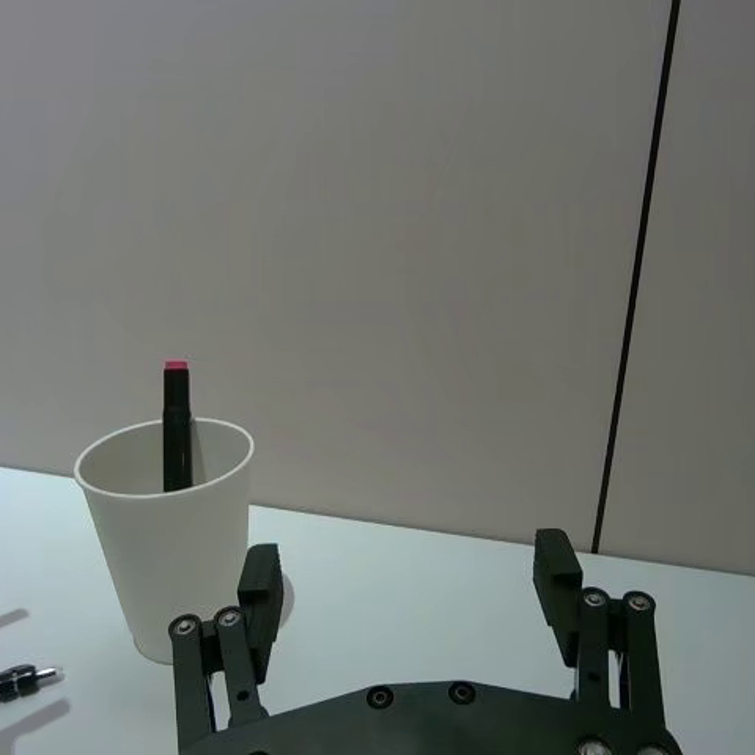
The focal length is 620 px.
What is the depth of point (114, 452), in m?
0.345
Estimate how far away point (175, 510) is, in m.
0.288
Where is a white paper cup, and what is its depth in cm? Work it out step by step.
Location: (173, 546)
Endpoints: (106, 560), (247, 510)
Span in the image = √((247 - 106)² + (560 - 510)²) = 150 px
Actual span ≈ 7.2 cm
Distance = focal length × actual span / span in the image = 620 × 7.2 / 150 = 29.8 cm
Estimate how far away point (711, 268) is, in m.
0.357
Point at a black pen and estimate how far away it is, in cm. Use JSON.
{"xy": [16, 683], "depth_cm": 31.8}
